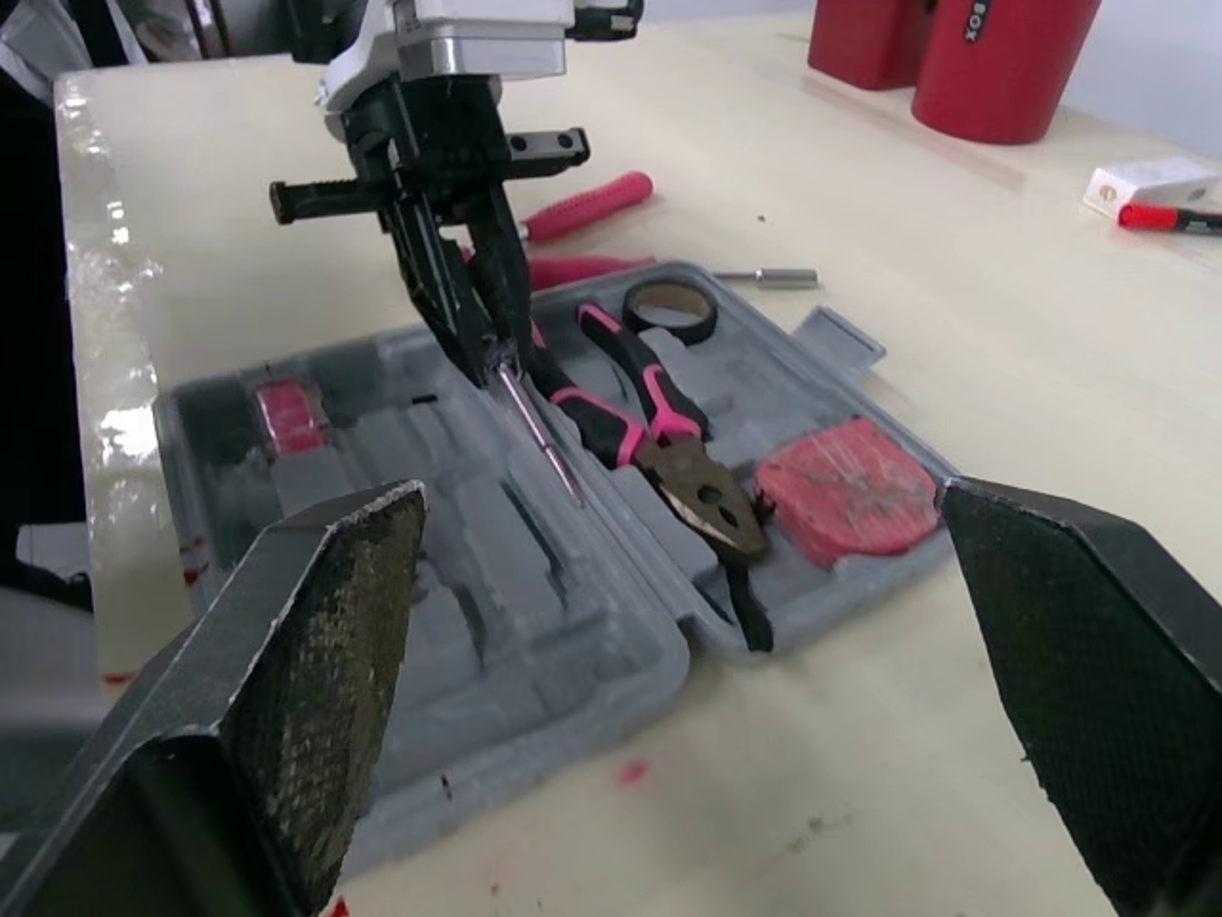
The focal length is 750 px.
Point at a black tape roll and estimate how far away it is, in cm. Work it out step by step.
Position in the image: (680, 297)
Edges: (624, 298), (717, 321)
Span in pixels = √((717 − 624)² + (321 − 298)²) = 96 px
True span ≈ 4.4 cm
Depth = focal length × true span ÷ span in pixels = 750 × 4.4 ÷ 96 = 34.4 cm
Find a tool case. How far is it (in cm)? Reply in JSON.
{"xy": [562, 612], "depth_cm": 22.7}
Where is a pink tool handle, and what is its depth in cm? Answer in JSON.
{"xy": [631, 190], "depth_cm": 45.1}
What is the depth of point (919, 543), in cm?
24.7
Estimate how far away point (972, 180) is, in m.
0.52
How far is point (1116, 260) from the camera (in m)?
0.44
